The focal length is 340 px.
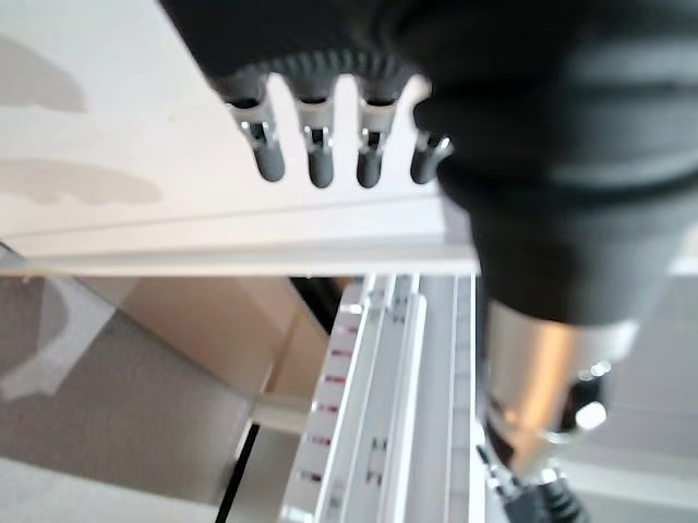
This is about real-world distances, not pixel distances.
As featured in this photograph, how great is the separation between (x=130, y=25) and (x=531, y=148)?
0.283 meters

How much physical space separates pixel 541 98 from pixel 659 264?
3.8cm

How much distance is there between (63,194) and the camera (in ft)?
1.323

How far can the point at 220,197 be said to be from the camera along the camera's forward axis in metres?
0.336

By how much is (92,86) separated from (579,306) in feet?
1.182

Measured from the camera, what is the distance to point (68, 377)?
727 millimetres

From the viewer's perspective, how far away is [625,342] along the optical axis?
80 mm

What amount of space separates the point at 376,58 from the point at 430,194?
0.192 meters

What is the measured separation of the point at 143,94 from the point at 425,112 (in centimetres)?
28.8

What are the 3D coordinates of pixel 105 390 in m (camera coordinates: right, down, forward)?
(-0.582, 0.255, 0.794)

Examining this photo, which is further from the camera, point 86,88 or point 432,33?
point 86,88

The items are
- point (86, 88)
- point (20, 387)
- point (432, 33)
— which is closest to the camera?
point (432, 33)

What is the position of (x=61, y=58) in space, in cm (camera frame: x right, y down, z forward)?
(-22.3, -16.8, 25.5)

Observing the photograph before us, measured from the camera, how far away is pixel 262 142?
146 millimetres

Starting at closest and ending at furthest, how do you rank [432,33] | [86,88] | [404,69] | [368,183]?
[432,33], [404,69], [368,183], [86,88]

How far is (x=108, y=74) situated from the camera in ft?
0.843

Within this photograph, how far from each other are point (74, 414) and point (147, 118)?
29.72 inches

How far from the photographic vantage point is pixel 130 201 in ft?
1.243

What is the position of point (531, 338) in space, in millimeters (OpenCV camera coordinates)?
(43, 14, 83)

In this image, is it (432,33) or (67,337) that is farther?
(67,337)

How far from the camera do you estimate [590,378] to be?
3.62 inches

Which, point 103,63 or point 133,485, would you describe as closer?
point 103,63

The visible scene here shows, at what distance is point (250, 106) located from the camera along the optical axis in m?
0.122
